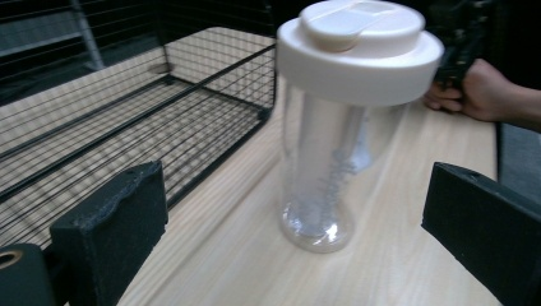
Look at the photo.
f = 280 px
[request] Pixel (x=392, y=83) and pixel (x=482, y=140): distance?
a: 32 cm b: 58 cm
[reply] a: 32 cm
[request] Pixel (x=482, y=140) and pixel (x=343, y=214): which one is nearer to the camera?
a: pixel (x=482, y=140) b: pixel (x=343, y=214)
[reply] b: pixel (x=343, y=214)
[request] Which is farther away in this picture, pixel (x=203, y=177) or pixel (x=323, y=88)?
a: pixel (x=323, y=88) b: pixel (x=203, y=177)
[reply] b: pixel (x=203, y=177)
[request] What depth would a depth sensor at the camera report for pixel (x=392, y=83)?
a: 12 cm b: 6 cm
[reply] a: 12 cm
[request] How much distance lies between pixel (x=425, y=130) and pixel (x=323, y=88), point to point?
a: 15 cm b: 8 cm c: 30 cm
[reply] c: 30 cm
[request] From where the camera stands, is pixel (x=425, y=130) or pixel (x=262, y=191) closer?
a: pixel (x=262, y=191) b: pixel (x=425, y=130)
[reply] a: pixel (x=262, y=191)
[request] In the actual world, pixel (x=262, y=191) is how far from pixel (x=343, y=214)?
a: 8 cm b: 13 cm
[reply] a: 8 cm
